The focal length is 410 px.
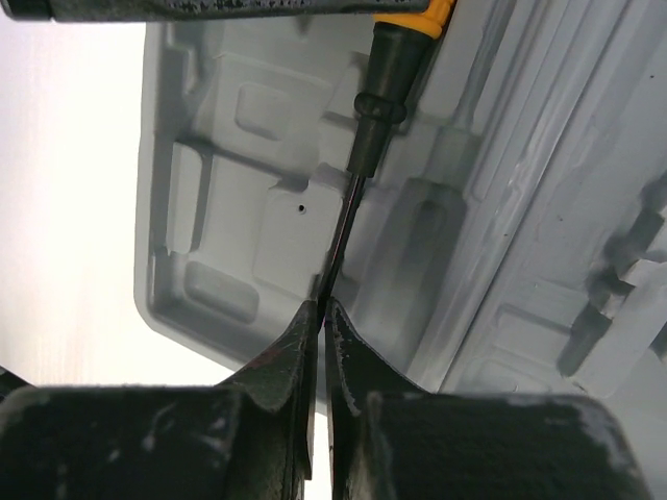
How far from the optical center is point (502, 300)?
5.26 inches

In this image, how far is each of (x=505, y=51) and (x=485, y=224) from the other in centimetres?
4.8

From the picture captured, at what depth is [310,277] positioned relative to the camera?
160 mm

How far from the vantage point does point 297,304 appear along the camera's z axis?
0.169 meters

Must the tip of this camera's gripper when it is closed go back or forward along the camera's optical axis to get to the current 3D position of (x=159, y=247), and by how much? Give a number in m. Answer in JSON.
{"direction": "forward", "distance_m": 0.030}

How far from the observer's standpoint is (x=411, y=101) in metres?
0.130

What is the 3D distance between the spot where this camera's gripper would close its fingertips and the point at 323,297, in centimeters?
0.5

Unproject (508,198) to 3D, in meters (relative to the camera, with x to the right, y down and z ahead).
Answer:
(0.051, -0.013, 0.121)

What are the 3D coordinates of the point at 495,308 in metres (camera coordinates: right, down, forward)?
(0.053, 0.022, 0.135)

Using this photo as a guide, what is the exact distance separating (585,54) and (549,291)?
6.8 centimetres

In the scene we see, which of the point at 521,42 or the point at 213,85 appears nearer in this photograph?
the point at 521,42

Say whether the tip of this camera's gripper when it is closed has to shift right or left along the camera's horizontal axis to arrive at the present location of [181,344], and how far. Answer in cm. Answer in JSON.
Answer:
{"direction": "left", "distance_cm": 6.6}

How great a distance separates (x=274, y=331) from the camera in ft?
0.575

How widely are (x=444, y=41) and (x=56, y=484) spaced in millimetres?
129

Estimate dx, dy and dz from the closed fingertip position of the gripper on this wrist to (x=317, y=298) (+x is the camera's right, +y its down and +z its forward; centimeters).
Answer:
(-0.3, 0.1, 0.6)

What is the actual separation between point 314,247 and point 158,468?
0.410 feet

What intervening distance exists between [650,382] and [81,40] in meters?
0.243

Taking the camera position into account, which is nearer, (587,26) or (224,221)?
(587,26)

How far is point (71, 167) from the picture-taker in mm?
189

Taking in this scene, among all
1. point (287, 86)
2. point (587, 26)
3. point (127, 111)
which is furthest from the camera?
point (127, 111)

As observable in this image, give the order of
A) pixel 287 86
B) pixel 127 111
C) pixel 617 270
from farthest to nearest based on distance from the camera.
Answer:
1. pixel 127 111
2. pixel 287 86
3. pixel 617 270

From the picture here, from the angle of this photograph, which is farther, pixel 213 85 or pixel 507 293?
pixel 213 85

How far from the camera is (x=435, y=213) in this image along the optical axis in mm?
136

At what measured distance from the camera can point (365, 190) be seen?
5.51 inches

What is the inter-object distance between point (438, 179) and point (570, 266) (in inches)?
1.90

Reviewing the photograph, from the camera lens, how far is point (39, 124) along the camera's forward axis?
18.7 cm

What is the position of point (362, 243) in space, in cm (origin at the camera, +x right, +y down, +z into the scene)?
(1.0, 0.0, 14.8)
